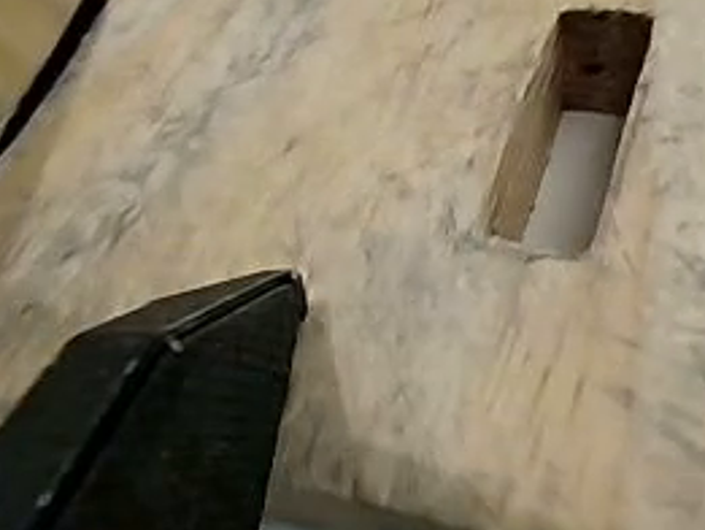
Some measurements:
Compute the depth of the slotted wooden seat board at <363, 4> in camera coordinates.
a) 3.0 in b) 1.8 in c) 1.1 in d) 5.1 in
d)
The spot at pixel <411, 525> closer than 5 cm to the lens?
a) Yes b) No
b)
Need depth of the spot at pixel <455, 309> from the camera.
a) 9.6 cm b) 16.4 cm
a)
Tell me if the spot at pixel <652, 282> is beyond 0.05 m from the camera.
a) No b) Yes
b)
